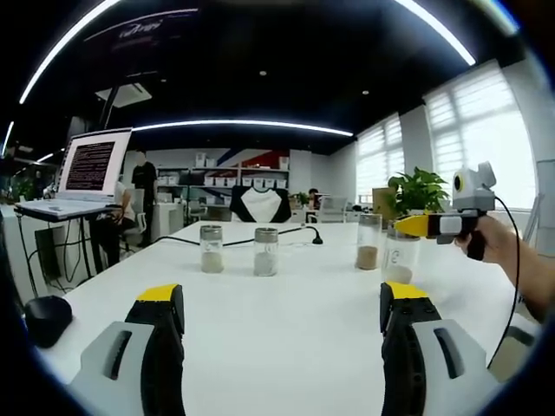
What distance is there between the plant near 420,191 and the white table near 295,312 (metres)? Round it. About 0.9 metres.
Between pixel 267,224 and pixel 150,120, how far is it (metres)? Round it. About 3.9 metres.
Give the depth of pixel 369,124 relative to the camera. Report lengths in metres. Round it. About 3.4 metres.
